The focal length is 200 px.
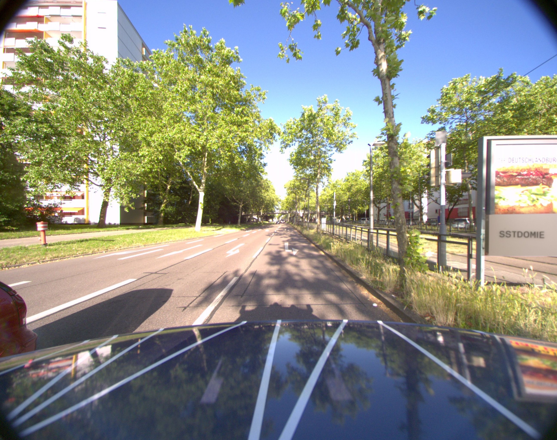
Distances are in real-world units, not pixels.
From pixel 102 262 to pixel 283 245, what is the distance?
9115mm

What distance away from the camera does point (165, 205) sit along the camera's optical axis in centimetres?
3184

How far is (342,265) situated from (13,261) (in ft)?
41.6

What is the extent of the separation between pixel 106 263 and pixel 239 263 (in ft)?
19.8

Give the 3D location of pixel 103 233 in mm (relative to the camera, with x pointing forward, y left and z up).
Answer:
(17501, 15716, -1007)

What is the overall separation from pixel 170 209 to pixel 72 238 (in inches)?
899

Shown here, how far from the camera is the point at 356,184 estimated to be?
139ft

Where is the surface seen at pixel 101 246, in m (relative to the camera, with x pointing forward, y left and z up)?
(11.31, 10.30, -1.42)

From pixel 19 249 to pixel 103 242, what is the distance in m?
3.45

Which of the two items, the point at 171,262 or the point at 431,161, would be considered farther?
the point at 171,262

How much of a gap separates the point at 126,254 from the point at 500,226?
1413 cm

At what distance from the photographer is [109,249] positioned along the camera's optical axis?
1116 centimetres

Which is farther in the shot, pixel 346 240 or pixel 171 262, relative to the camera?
pixel 346 240

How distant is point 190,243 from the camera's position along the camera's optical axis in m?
15.4

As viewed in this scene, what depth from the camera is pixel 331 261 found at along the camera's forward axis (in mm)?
7088

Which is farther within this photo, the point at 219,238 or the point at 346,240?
the point at 219,238

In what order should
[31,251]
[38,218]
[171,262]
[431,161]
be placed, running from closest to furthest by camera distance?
[431,161] < [171,262] < [31,251] < [38,218]

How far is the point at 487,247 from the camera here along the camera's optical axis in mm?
3198

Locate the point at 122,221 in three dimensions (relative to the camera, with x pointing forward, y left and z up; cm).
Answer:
(3542, 2845, 8)

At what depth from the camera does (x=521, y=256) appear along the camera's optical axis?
124 inches

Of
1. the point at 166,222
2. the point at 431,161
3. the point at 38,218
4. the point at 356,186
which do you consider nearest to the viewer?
the point at 431,161

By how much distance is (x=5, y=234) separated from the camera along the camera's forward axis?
13002 millimetres

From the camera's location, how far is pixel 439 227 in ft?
18.3
